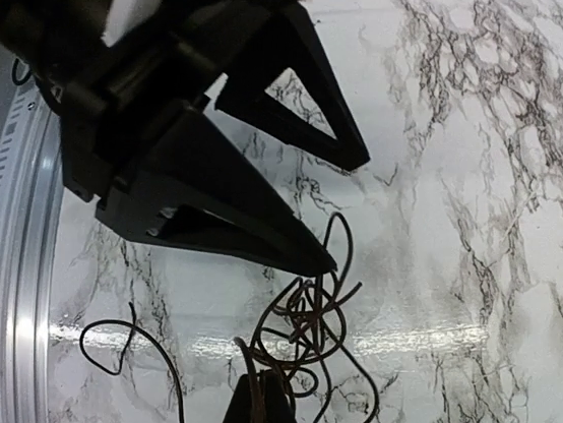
Query: i need the depth for the spot at pixel (155, 167)
(in cm) Use a full sentence.
Result: The spot at pixel (155, 167) is at a depth of 8.1 cm.
Query: From this vantage point, how far off is the spot at pixel (145, 50), in cm? Use a full sentence.
Result: In this image, the depth of the spot at pixel (145, 50) is roughly 8.6 cm.
Query: In the actual world, the spot at pixel (88, 22) is how far from the spot at pixel (29, 386), in cm? Use a full sentence.
Result: Between the spot at pixel (88, 22) and the spot at pixel (29, 386), the distance is 27.7 cm.
Query: What's the range from the camera to the spot at pixel (447, 266), in cm? Use a full sentence.
Result: The spot at pixel (447, 266) has a depth from the camera of 19.6 cm.
Query: Tell me whether the spot at pixel (397, 375) is closer to the camera than the spot at pixel (88, 22). True or false?
Result: false
Query: the depth at the spot at pixel (444, 304), in cm? Use a full sentence.
Result: The z-distance from the camera to the spot at pixel (444, 304) is 19.0 cm.
Query: What's the z-distance of the spot at pixel (29, 386) from the camera, in cm? Use a full sentence.
Result: From where the picture was taken, the spot at pixel (29, 386) is about 20.8 cm away.
